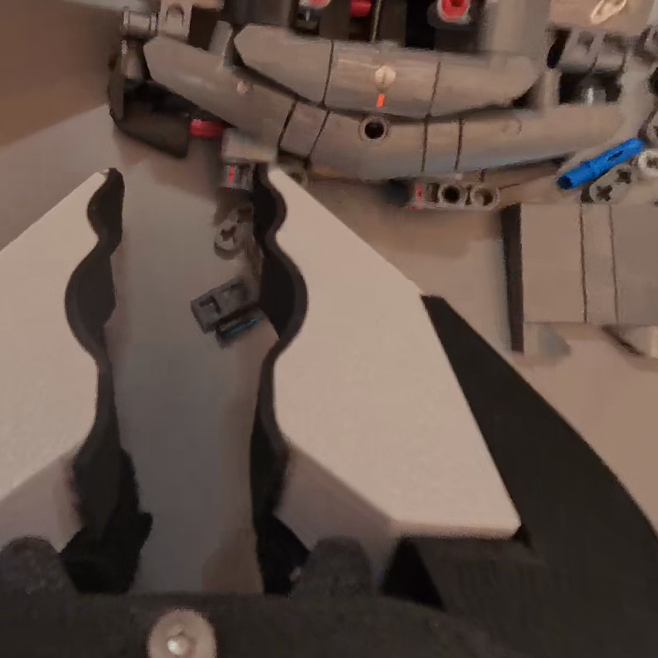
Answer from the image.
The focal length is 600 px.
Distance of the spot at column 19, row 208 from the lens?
Around 15.1 centimeters.
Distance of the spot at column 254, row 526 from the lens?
Around 16.4 centimeters.
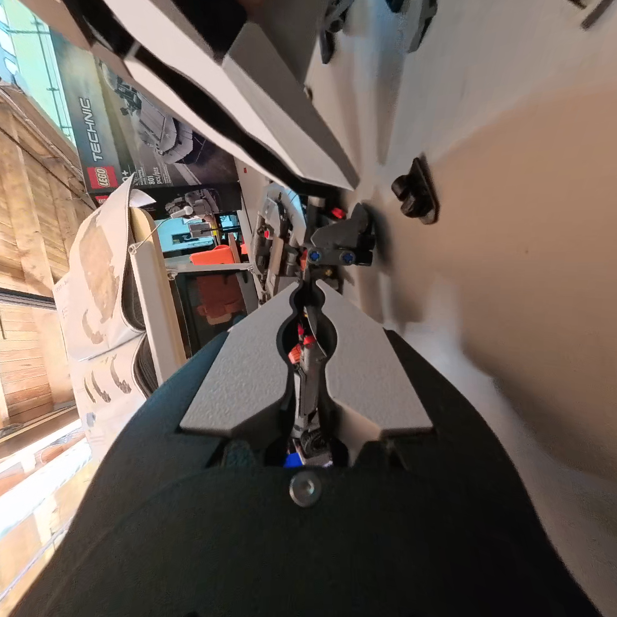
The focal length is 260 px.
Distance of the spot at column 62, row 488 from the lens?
Around 313.3 centimeters.
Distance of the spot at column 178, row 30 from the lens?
Around 7.0 centimeters.
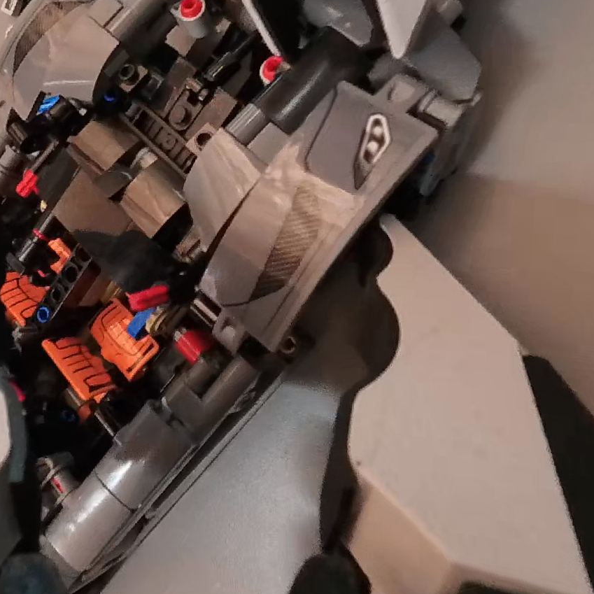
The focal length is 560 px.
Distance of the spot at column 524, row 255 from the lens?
Around 15.2 centimeters.
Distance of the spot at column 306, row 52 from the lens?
Around 12.7 centimeters.
